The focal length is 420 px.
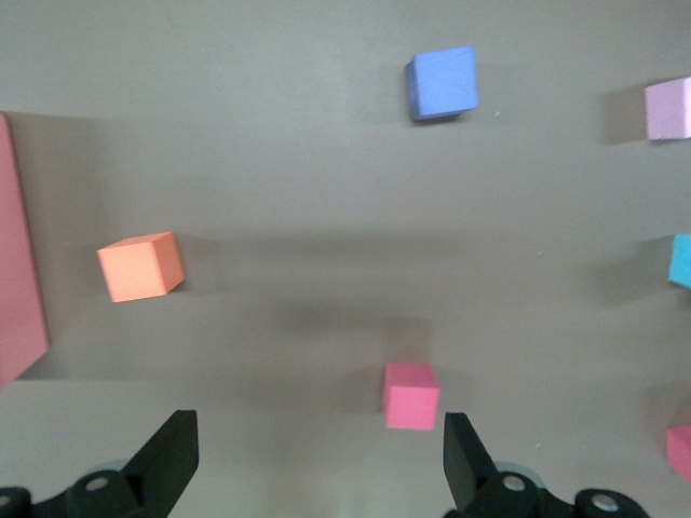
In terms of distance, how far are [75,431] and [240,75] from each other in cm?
53.0

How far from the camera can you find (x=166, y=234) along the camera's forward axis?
496mm

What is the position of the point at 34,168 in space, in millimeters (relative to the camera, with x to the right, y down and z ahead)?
(-370, -111, 487)

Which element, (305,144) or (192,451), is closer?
(192,451)

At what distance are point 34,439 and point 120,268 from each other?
33.6 cm

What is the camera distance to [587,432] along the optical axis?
0.59m

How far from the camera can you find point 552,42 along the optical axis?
45.8 centimetres

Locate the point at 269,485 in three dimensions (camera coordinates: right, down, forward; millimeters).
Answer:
(-117, 325, 610)

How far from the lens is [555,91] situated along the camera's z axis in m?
0.47

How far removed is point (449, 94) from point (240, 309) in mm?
352

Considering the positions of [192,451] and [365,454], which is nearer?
[192,451]

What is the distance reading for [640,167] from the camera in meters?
0.49

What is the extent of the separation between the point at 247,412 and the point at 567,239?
47.9cm

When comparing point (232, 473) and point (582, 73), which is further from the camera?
point (232, 473)

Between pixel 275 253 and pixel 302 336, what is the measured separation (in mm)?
116

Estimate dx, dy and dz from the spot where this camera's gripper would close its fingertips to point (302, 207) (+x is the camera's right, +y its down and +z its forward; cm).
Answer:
(-4.5, -12.9, 33.9)

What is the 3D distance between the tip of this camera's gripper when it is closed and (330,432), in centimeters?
45.8

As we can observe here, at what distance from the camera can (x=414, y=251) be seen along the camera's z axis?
1.703 ft

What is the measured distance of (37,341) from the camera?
20.60 inches

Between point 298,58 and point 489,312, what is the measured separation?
15.11 inches

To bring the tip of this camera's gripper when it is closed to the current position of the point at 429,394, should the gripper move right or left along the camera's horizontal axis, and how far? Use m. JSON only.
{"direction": "right", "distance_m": 0.107}

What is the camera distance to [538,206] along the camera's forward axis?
50.6 cm

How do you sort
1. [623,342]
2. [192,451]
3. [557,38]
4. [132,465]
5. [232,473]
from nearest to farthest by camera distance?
[132,465]
[192,451]
[557,38]
[623,342]
[232,473]

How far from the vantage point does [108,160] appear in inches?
19.11

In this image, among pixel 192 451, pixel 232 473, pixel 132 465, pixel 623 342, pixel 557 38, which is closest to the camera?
pixel 132 465

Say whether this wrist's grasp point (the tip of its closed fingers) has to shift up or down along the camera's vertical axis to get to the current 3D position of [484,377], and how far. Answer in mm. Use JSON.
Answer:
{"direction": "down", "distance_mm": 92}

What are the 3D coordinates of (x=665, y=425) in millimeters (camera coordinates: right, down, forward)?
(451, 231, 592)
